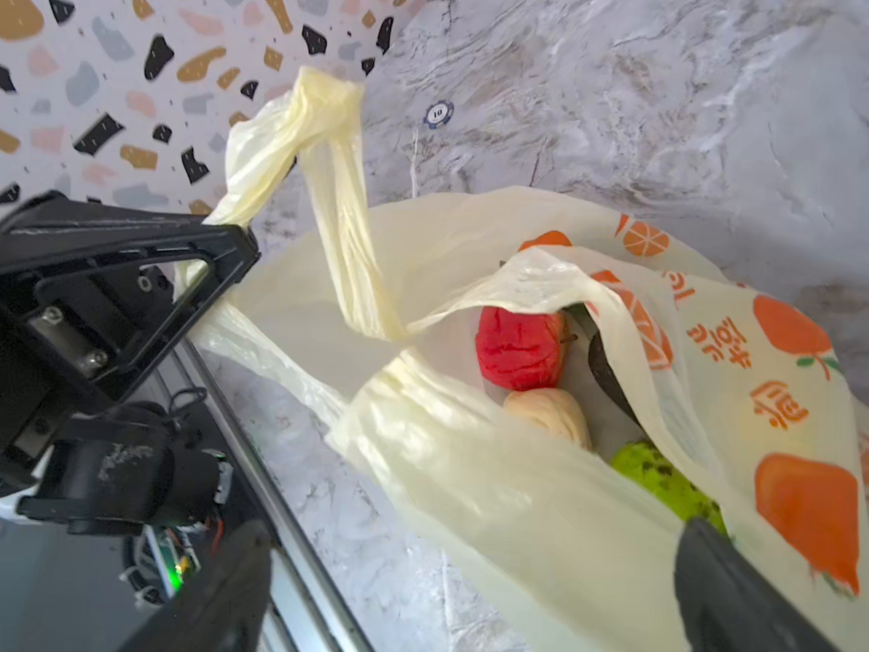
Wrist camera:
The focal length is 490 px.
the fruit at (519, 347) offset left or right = Right 1.4 inches.
